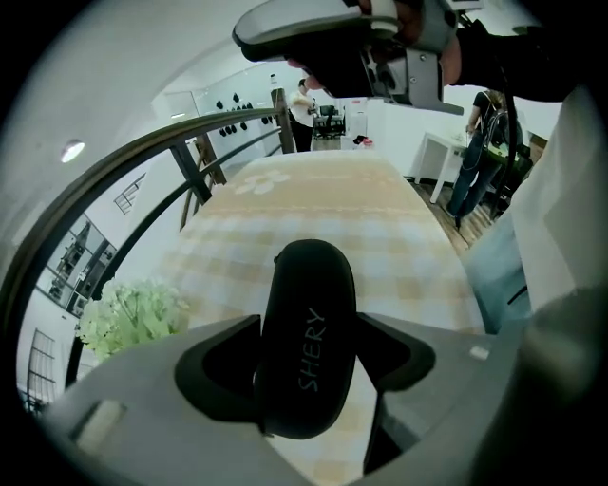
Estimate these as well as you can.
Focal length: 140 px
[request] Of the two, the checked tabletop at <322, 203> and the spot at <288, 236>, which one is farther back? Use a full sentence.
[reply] Between the spot at <288, 236> and the checked tabletop at <322, 203>, the one that lies farther from the camera is the checked tabletop at <322, 203>.
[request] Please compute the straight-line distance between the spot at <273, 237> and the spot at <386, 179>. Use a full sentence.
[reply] The Euclidean distance from the spot at <273, 237> to the spot at <386, 179> measures 13.2 in.
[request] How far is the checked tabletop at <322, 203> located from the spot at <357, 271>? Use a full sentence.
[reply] The distance separating the checked tabletop at <322, 203> and the spot at <357, 271> is roughly 6.6 in.
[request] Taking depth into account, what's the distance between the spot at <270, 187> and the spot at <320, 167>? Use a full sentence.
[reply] A straight line from the spot at <270, 187> to the spot at <320, 167> would be 7.3 in long.
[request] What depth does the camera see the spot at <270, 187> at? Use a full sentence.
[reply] The z-distance from the camera to the spot at <270, 187> is 15.0 in.
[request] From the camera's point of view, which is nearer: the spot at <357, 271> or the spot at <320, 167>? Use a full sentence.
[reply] Comparing the spot at <357, 271> with the spot at <320, 167>, the nearer to the camera is the spot at <357, 271>.
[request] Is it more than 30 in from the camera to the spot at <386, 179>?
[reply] No.
